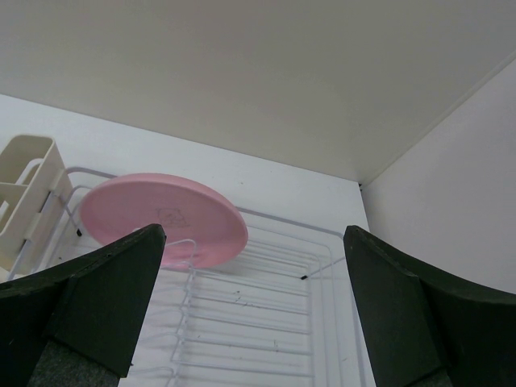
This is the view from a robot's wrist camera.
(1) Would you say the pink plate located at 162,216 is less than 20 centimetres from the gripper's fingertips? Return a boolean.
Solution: false
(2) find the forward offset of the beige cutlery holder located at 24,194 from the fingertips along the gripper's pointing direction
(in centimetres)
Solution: 11.1 centimetres.
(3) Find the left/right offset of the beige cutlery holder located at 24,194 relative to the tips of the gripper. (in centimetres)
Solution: Close to 23.0 centimetres to the left.
